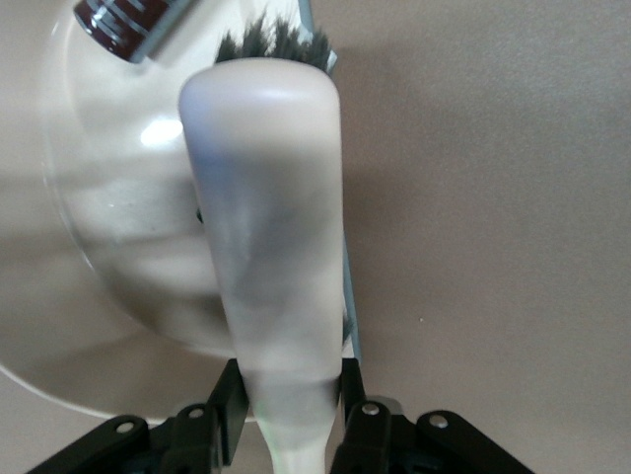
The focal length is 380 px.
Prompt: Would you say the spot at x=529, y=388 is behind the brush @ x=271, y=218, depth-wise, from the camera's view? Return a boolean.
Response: true

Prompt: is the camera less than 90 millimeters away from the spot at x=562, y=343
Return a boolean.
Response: false

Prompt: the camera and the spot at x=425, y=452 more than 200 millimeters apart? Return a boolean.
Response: false

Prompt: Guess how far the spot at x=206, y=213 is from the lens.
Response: 119 millimeters

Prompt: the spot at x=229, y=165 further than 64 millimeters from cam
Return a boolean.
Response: true

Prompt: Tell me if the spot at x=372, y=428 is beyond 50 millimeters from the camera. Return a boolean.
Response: true

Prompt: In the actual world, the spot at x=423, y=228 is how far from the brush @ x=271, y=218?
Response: 90 millimeters

